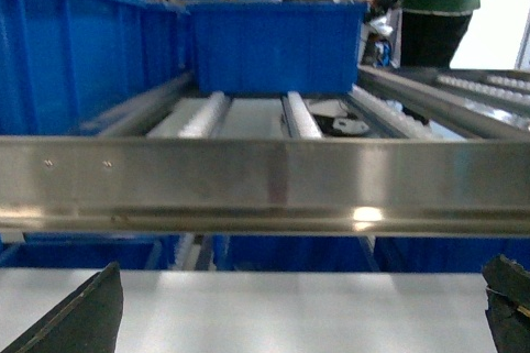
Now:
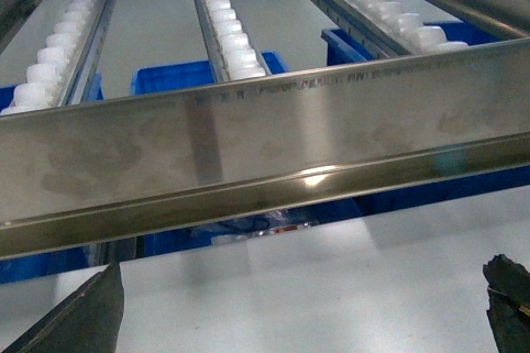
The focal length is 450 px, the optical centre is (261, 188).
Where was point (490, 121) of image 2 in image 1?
[478, 193]
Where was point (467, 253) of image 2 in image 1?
[471, 308]
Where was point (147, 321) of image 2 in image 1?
[219, 308]
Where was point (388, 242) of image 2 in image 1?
[408, 291]
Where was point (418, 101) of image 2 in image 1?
[425, 170]
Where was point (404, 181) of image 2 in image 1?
[416, 230]
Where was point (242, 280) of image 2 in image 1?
[291, 296]
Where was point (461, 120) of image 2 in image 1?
[456, 189]
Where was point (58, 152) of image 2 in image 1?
[201, 164]
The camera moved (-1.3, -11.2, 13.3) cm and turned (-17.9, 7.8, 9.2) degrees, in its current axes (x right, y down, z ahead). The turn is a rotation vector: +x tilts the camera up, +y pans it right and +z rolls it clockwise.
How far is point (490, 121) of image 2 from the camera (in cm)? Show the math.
Match in image 1: (478, 193)
Lens distortion: small
With the camera's turn undone = (478, 193) rotated by (17.9, -7.8, -9.2) degrees = (403, 21)
Parallax in y = 21 - 121 = -100 px
Pixels from centre = 21 - 188 = -167 px
Depth = (focal length * move down - pixels from centre * move ahead) / parallax = (450 * (-11.2) - (-167) * 13.3) / (-100) = (-5040 - (-2221.1)) / (-100) = -2818.9 / (-100) = 28.2 cm
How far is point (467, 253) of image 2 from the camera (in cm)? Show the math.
Match in image 1: (471, 308)
Lens distortion: small
With the camera's turn undone = (471, 308) rotated by (17.9, -7.8, -9.2) degrees = (401, 135)
Parallax in y = 135 - 253 = -118 px
Pixels from centre = 135 - 188 = -53 px
Depth = (focal length * move down - pixels from centre * move ahead) / parallax = (450 * (-11.2) - (-53) * 13.3) / (-118) = (-5040 - (-704.9)) / (-118) = -4335.1 / (-118) = 36.7 cm
